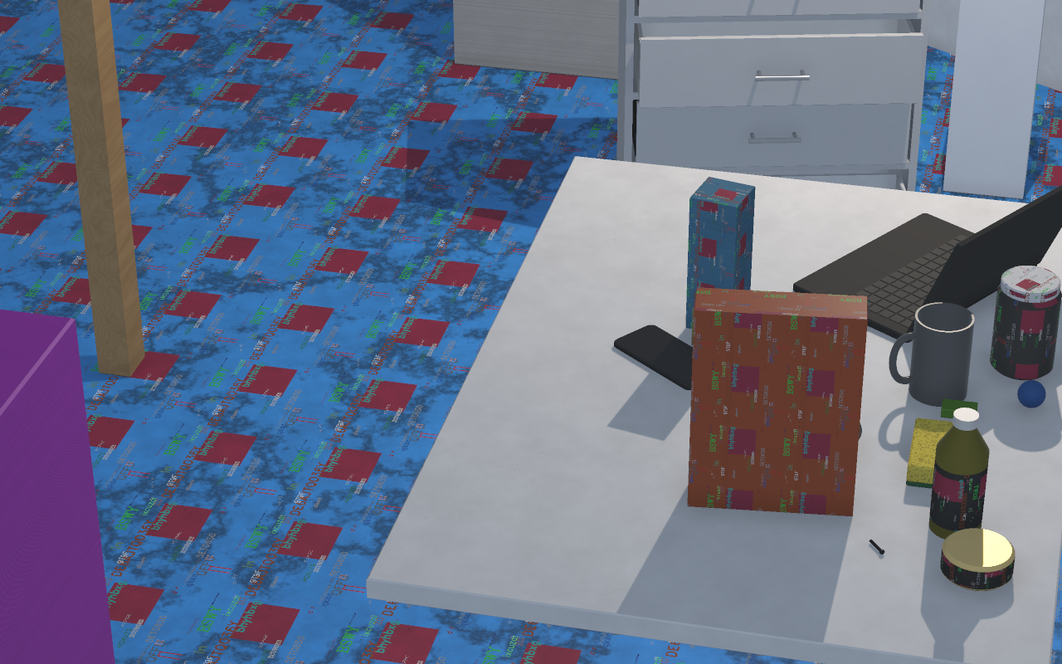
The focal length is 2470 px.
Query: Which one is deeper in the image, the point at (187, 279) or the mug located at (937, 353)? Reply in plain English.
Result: That would be the point at (187, 279).
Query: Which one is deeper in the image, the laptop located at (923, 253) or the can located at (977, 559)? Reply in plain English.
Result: That would be the laptop.
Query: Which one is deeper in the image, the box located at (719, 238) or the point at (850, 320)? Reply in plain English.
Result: That would be the box located at (719, 238).
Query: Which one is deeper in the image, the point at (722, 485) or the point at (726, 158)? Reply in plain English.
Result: That would be the point at (726, 158).
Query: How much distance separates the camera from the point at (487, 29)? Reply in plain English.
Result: Depth: 19.2 feet.
